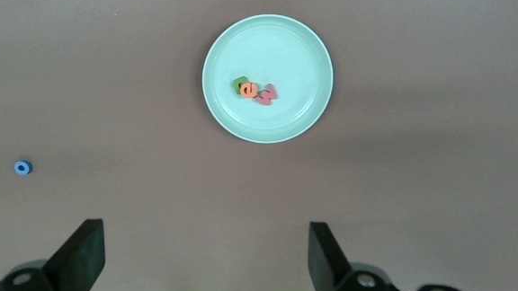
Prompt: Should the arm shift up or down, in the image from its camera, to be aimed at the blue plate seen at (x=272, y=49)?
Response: up

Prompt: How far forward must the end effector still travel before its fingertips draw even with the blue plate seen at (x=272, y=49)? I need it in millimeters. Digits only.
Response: 383

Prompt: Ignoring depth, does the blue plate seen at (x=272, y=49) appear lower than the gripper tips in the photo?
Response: no

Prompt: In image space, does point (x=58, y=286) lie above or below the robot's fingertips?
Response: below

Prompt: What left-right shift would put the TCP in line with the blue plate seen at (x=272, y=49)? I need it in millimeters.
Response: right by 76

